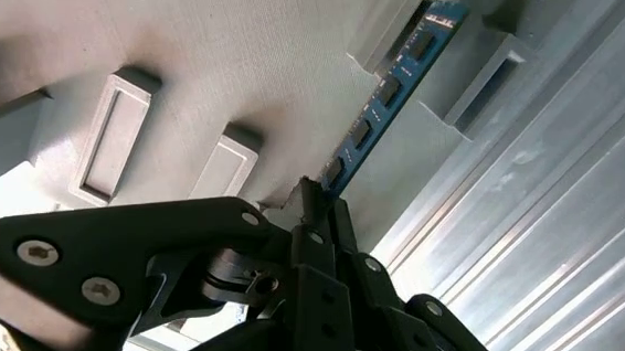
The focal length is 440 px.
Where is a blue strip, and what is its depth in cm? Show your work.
Pixel: (442, 20)
Endpoints: (323, 188), (453, 4)
Apparent span = √((453 - 323)² + (188 - 4)²) = 225 px
Physical span ≈ 7.2 cm
Distance = focal length × physical span / apparent span = 440 × 7.2 / 225 = 14.1 cm
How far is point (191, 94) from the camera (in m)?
0.18
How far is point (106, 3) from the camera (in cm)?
16.2
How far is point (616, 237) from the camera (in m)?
0.22
